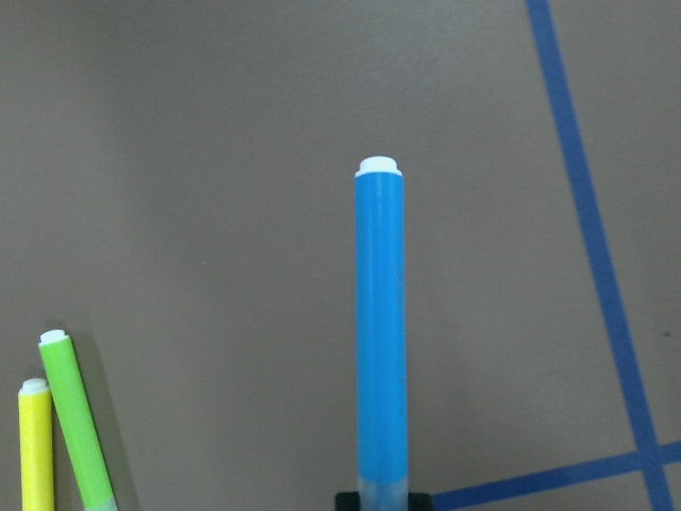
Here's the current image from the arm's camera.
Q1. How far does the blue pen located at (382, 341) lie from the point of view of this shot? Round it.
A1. About 13 centimeters

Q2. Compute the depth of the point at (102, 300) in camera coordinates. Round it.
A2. About 27 centimeters

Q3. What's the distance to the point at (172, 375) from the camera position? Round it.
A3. About 27 centimeters

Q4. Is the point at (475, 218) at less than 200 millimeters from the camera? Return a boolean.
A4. False

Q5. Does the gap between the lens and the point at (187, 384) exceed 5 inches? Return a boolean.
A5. True

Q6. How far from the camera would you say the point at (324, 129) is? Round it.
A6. About 25 centimeters

